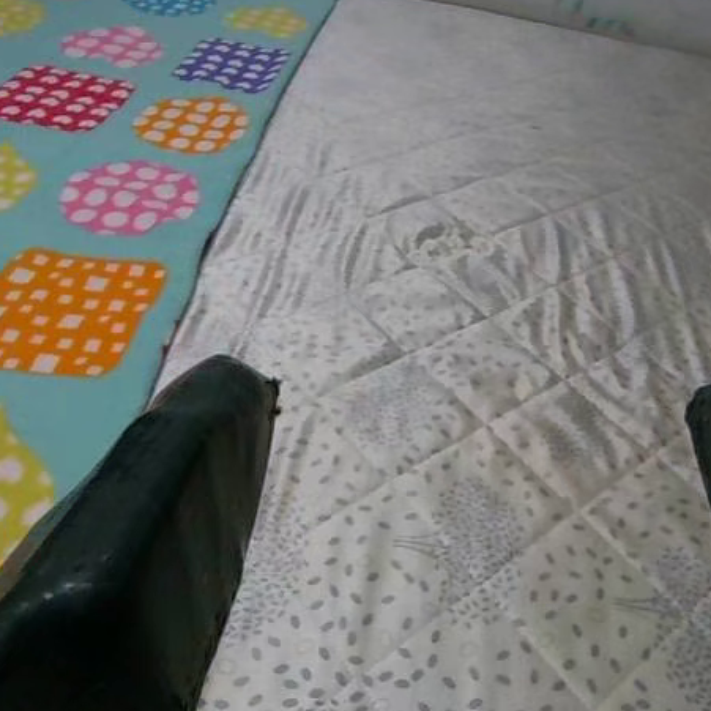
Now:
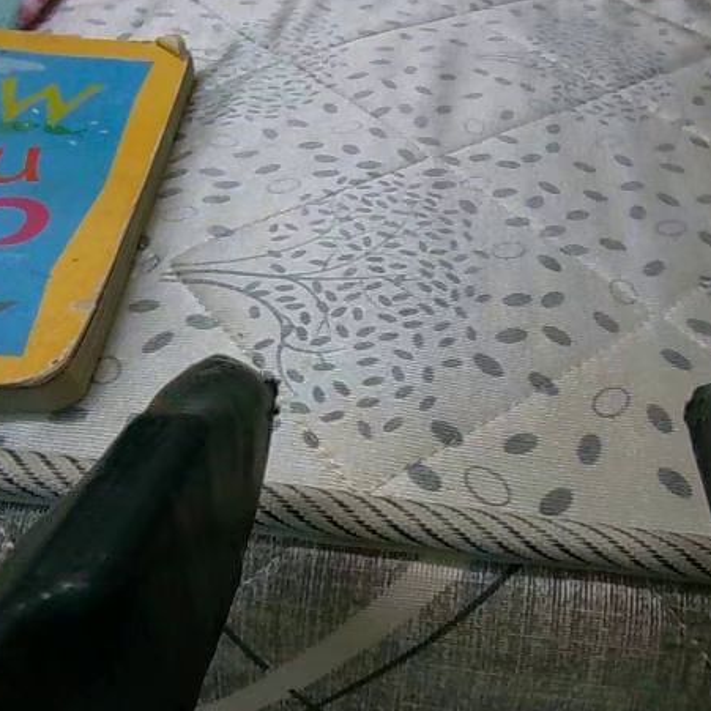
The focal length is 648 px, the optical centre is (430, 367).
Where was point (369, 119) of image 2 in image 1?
[318, 636]
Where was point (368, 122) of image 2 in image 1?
[317, 640]
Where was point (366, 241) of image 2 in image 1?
out of view
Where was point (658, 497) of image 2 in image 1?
out of view
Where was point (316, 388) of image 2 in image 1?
out of view
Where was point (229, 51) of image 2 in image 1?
hidden
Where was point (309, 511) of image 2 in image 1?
out of view
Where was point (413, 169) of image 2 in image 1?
[342, 697]
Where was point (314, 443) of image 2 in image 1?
out of view
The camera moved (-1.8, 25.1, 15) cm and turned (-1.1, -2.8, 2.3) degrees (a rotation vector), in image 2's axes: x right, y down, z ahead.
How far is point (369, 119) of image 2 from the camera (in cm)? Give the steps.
In image 1: (318, 636)
Lens distortion: small
With the camera's turn undone = (318, 636) rotated by (1.1, 2.8, -2.3) degrees = (362, 623)
Parallax in y = 623 - 119 = 504 px
Pixels from centre = 623 - 367 = 256 px
Depth = (focal length * move down - pixels from centre * move ahead) / parallax = (648 * 25.1 - 256 * 15) / 504 = (16264.8 - 3840) / 504 = 12424.8 / 504 = 24.7 cm
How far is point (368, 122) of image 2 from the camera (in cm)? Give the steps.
In image 1: (317, 640)
Lens distortion: small
With the camera's turn undone = (317, 640) rotated by (1.1, 2.8, -2.3) degrees = (361, 627)
Parallax in y = 627 - 122 = 505 px
Pixels from centre = 627 - 367 = 260 px
Depth = (focal length * move down - pixels from centre * move ahead) / parallax = (648 * 25.1 - 260 * 15) / 505 = (16264.8 - 3900) / 505 = 12364.8 / 505 = 24.5 cm
